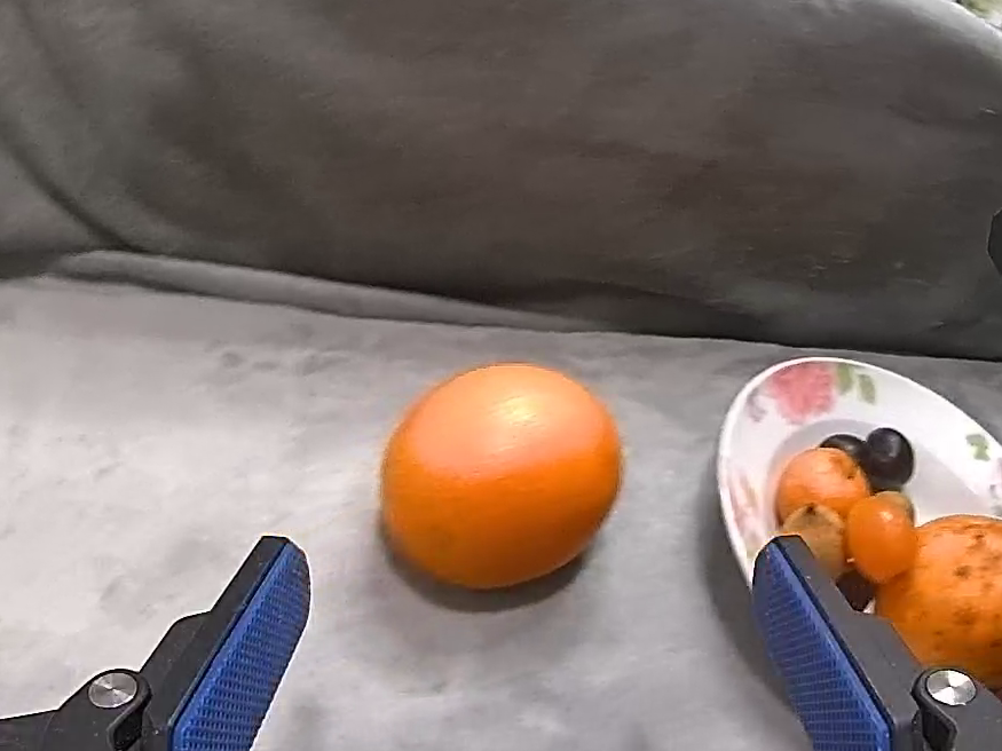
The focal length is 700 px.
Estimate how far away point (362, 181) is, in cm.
26.4
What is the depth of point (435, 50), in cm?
22.9
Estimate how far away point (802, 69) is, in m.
0.254
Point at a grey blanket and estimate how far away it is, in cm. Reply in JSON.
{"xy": [497, 64], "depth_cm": 23.6}
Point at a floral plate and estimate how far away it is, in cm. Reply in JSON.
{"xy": [809, 400], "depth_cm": 28.7}
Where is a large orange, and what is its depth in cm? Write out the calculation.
Location: (503, 467)
Edges: (381, 476), (620, 476)
Size in pixels = 620 - 381 = 239 px
Real size ≈ 6.9 cm
Distance = focal length * real size / size in pixels = 700 * 6.9 / 239 = 20.2 cm
